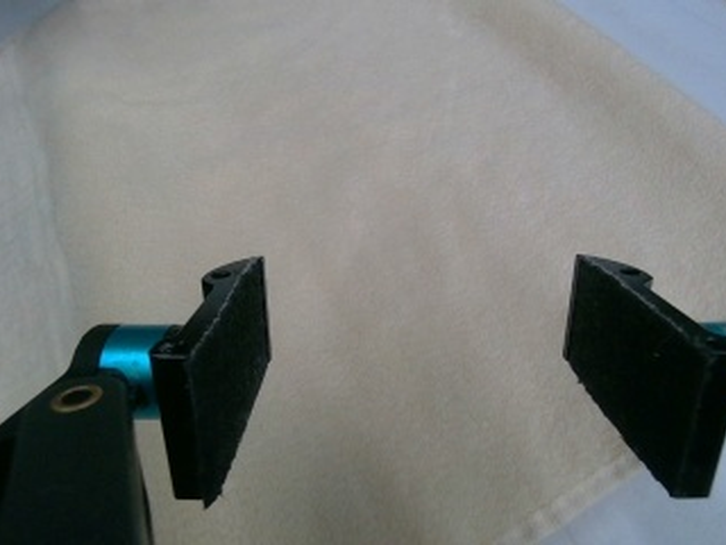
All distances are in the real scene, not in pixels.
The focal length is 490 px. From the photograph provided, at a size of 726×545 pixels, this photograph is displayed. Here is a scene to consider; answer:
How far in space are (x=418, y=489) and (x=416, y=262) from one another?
83 millimetres

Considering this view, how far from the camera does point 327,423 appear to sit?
16.1 centimetres

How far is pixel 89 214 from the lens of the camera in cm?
21.9

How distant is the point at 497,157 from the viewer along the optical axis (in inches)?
8.76

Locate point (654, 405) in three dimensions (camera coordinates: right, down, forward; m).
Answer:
(0.045, 0.020, 0.075)

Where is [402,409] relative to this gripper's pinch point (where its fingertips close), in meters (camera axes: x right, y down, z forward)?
(0.004, 0.037, 0.050)

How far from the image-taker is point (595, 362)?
0.091 meters

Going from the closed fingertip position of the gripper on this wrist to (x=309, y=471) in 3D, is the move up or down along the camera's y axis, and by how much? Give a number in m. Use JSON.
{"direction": "down", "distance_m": 0.054}

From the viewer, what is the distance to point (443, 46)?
0.886 ft

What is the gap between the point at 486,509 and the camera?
0.146 m

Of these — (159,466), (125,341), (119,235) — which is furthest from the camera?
(119,235)

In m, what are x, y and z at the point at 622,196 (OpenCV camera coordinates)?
(0.110, -0.032, 0.207)

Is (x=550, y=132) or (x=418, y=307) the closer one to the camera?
(x=418, y=307)

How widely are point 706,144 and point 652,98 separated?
35mm

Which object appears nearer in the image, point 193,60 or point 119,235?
point 119,235

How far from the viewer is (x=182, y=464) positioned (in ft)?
0.225

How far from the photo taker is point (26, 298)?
196 millimetres

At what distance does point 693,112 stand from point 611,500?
0.616 ft

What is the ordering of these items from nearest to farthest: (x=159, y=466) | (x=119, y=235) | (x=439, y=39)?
1. (x=159, y=466)
2. (x=119, y=235)
3. (x=439, y=39)

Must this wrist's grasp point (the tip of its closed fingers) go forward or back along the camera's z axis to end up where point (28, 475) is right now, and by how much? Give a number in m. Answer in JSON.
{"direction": "back", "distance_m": 0.061}

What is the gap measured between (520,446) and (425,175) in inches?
4.66

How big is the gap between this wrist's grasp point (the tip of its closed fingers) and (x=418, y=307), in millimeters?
71

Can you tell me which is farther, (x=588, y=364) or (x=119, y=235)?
(x=119, y=235)

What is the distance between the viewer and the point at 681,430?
0.227 ft

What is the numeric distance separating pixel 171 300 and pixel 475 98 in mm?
172

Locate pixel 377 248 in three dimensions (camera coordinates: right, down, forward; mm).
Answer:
(6, -10, 198)

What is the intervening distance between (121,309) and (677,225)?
0.223 m
